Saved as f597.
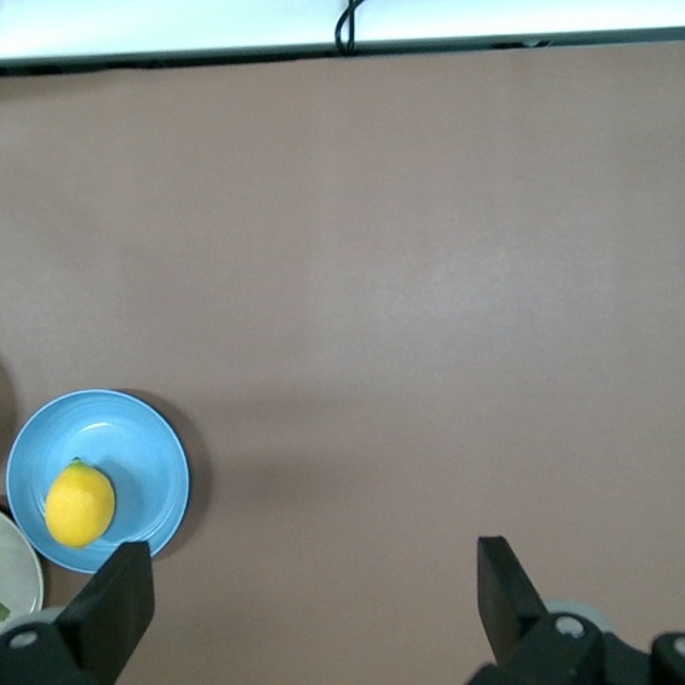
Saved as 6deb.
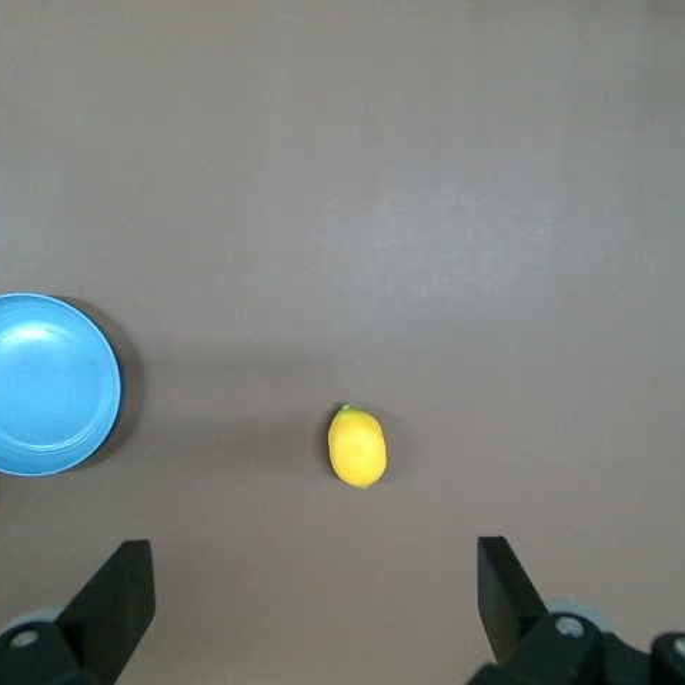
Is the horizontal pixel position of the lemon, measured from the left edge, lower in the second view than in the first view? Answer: no
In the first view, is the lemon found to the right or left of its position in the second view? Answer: left
